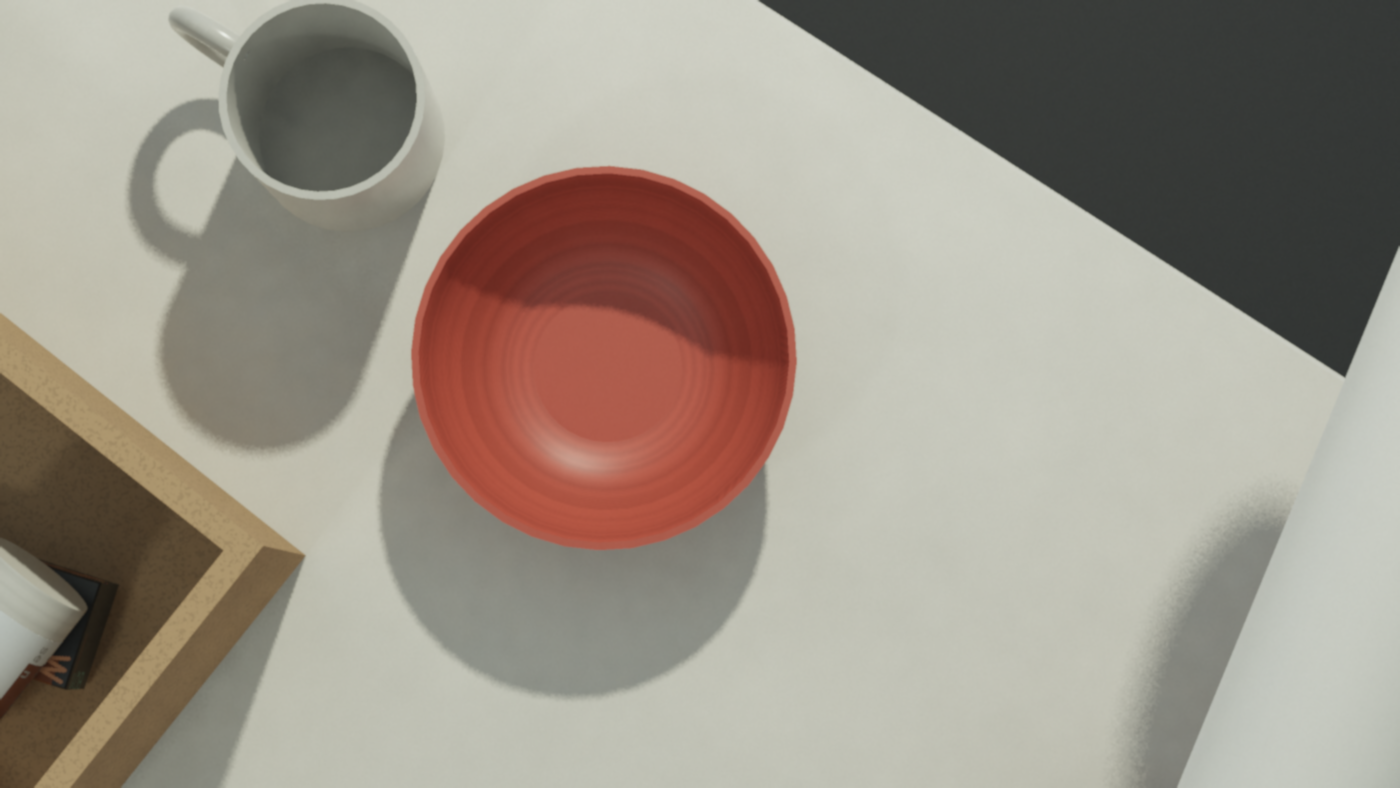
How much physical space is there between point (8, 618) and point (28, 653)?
17 millimetres

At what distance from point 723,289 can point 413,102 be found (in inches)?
5.87

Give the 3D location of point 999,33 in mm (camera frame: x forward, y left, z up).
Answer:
(2174, -214, 257)

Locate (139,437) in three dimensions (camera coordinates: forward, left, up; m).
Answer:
(1.157, 0.213, -0.017)

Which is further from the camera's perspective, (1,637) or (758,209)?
(758,209)

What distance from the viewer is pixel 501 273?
1218mm

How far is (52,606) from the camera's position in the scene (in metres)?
1.14

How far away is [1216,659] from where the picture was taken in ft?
4.01

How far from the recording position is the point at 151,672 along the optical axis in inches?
43.48

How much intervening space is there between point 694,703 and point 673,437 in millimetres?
107

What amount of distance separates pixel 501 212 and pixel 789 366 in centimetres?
12.8

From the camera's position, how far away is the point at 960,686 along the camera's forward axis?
1.22 metres

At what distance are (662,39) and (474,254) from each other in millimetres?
124

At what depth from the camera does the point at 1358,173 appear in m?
2.17

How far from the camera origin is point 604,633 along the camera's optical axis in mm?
1225

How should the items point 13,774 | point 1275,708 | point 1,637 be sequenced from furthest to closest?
point 13,774 → point 1,637 → point 1275,708

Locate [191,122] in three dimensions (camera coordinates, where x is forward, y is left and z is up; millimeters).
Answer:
(1242, 207, 111)

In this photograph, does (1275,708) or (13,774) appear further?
(13,774)

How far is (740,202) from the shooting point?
1.24 meters

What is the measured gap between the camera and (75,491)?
1.23 meters

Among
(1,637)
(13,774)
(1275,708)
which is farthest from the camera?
(13,774)

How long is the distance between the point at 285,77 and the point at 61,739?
0.924ft
